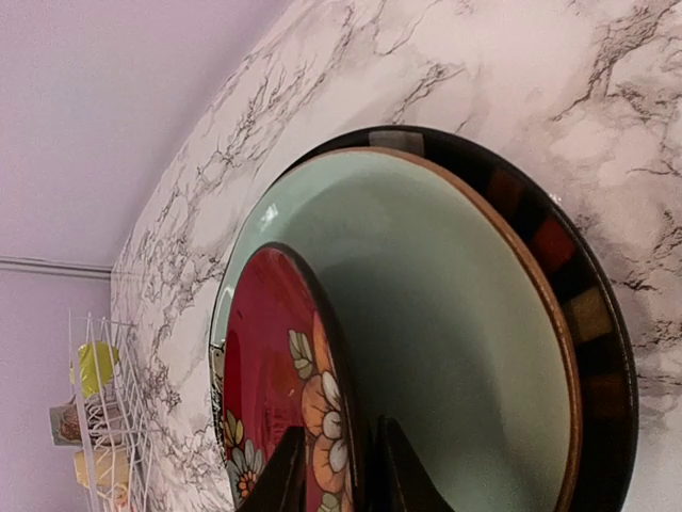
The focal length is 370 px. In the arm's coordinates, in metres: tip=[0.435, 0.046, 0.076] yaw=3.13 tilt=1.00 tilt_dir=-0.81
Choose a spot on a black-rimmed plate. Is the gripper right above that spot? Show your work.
Black-rimmed plate: pixel (597, 320)
Where the gripper would land: (420, 412)
Offset right in the picture ≈ 0.065 m
Offset up in the picture ≈ 0.030 m
Picture right, in the arm's axes = (cos(yaw), sin(yaw)) = (cos(3.13), sin(3.13)) = (-1.000, 0.012)
Picture up, in the arm's axes = (-sin(yaw), cos(yaw)) = (-0.012, -1.000)
Move = offset right × picture right + offset up × picture up = 0.065 × (-1.000, 0.012) + 0.030 × (-0.012, -1.000) = (-0.065, -0.029) m
New position = tip + move = (0.435, 0.046) + (-0.065, -0.029) = (0.370, 0.017) m
Length of the move = √((-0.065)² + (-0.029)²) = 0.071 m
Lined up (within 0.02 m)? 0.071 ≥ 0.02, so no
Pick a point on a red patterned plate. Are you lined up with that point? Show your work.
Red patterned plate: pixel (265, 384)
Where the gripper would land: (420, 412)
Offset right in the picture ≈ -0.063 m
Offset up in the picture ≈ 0.006 m
Picture right, in the arm's axes = (cos(yaw), sin(yaw)) = (cos(3.13), sin(3.13)) = (-1.000, 0.012)
Picture up, in the arm's axes = (-sin(yaw), cos(yaw)) = (-0.012, -1.000)
Move = offset right × picture right + offset up × picture up = -0.063 × (-1.000, 0.012) + 0.006 × (-0.012, -1.000) = (0.063, -0.007) m
New position = tip + move = (0.435, 0.046) + (0.063, -0.007) = (0.498, 0.039) m
Length of the move = √(0.063² + (-0.007)²) = 0.063 m
Lined up (within 0.02 m)? 0.063 ≥ 0.02, so no
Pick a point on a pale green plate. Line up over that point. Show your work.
Pale green plate: pixel (448, 341)
Where the gripper would land: (420, 412)
Offset right in the picture ≈ 0.015 m
Offset up in the picture ≈ 0.026 m
Picture right, in the arm's axes = (cos(yaw), sin(yaw)) = (cos(3.13), sin(3.13)) = (-1.000, 0.012)
Picture up, in the arm's axes = (-sin(yaw), cos(yaw)) = (-0.012, -1.000)
Move = offset right × picture right + offset up × picture up = 0.015 × (-1.000, 0.012) + 0.026 × (-0.012, -1.000) = (-0.015, -0.026) m
New position = tip + move = (0.435, 0.046) + (-0.015, -0.026) = (0.420, 0.020) m
Length of the move = √((-0.015)² + (-0.026)²) = 0.030 m
Lined up before the move (within 0.02 m)? 0.030 ≥ 0.02, so no
